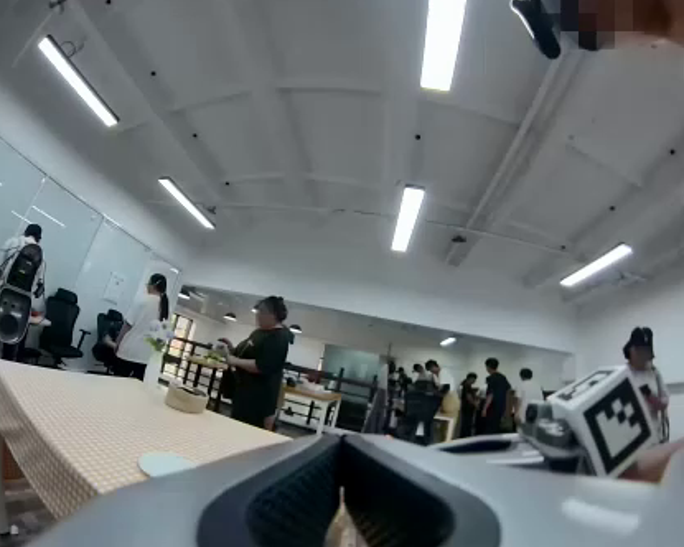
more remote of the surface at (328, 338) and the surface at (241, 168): surface at (328, 338)
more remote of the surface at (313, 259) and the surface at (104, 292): surface at (313, 259)
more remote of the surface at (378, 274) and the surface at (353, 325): surface at (353, 325)
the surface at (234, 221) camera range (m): 4.73
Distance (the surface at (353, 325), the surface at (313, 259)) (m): 1.70
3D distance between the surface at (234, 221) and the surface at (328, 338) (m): 3.13
